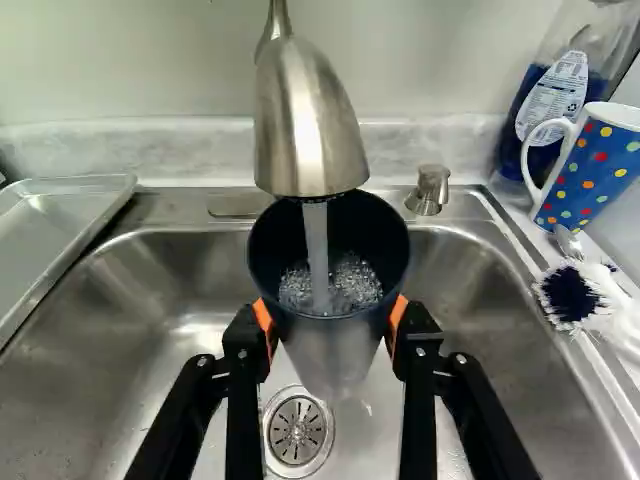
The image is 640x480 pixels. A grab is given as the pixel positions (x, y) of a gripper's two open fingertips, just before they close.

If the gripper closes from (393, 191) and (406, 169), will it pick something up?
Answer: No

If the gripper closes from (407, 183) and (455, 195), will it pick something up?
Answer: Yes

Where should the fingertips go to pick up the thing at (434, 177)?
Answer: [[408, 184], [453, 194]]

